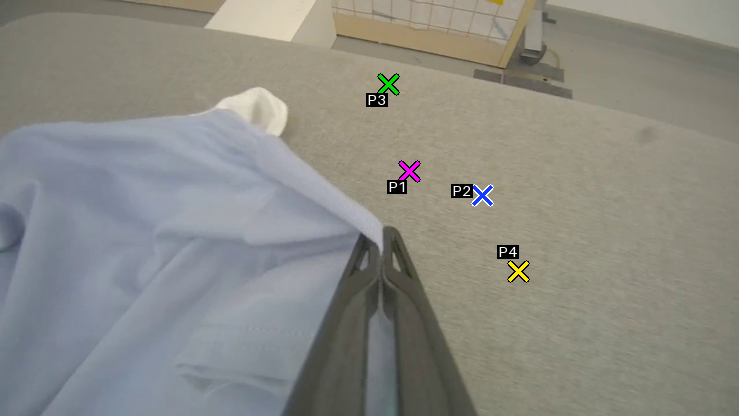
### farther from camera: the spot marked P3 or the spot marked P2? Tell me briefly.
Farther: the spot marked P3

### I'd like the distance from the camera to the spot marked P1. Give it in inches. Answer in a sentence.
The camera is 8.5in from the spot marked P1.

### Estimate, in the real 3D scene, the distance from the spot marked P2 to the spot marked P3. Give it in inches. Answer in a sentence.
That's roughly 5.2in.

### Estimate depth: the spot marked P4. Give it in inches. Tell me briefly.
Close to 7.3in.

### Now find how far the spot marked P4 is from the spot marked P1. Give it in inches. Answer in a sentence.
It comes to 4.0in.

